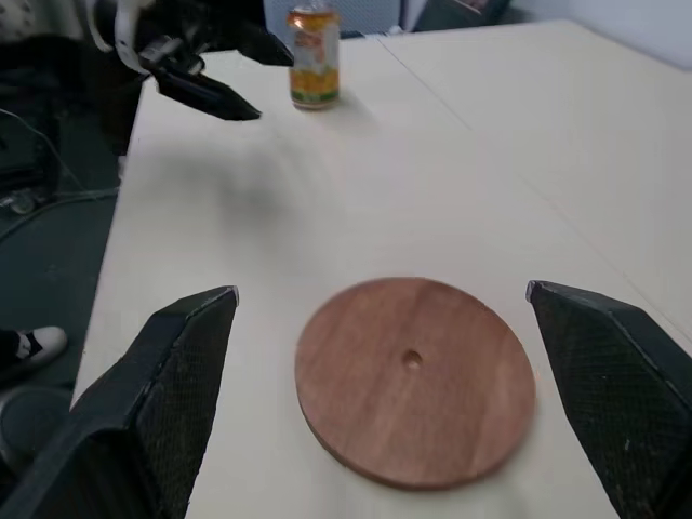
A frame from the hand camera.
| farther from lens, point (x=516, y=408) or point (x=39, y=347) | Point (x=39, y=347). |
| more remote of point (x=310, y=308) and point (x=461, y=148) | Point (x=461, y=148). |
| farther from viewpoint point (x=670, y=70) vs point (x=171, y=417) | Point (x=670, y=70). |
